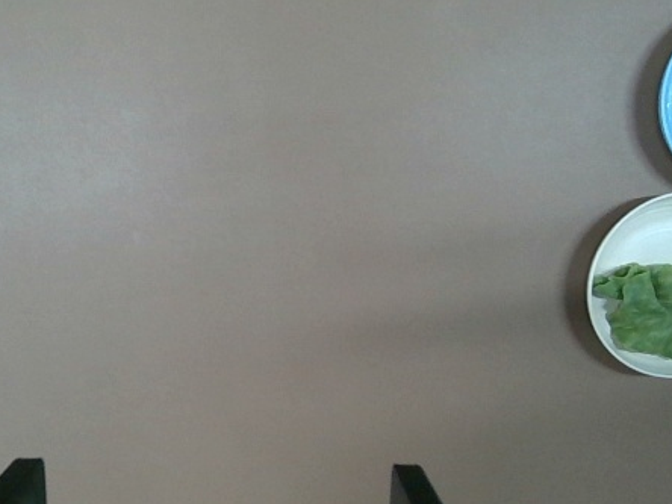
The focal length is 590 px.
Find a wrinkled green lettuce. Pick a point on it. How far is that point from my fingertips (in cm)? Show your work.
Where the fingertips would meet: pixel (219, 493), depth: about 16.4 cm
Wrinkled green lettuce: pixel (660, 311), depth: about 61.6 cm
Forward = object depth - fingertip depth = 61.6 - 16.4 = 45.2 cm
Right of the fingertips: about 43.9 cm
Down from the fingertips: about -2.0 cm
Straight-line distance = sqrt(forward^2 + right^2 + down^2) = sqrt(45.2^2 + 43.9^2 + (-2.0)^2) = 63.0 cm
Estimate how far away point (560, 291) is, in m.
0.635
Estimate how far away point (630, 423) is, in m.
0.654
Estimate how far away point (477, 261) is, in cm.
63.1
